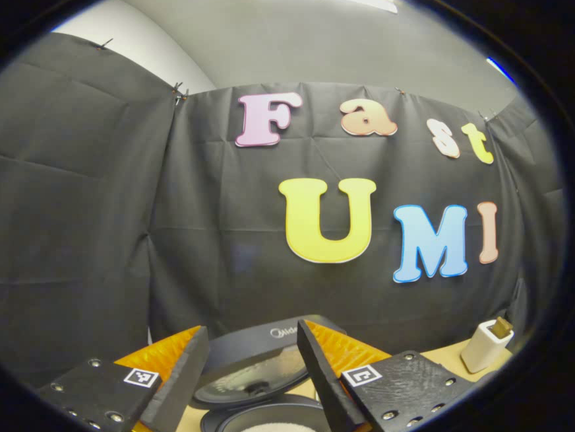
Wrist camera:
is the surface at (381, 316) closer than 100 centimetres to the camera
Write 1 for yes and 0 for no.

1

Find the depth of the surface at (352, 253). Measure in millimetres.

711 millimetres

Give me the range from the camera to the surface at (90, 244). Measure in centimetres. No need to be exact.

48 centimetres

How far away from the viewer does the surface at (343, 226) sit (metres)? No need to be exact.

0.75 metres

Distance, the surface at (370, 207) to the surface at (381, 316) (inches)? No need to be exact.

18 inches

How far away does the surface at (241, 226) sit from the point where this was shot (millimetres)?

792 millimetres

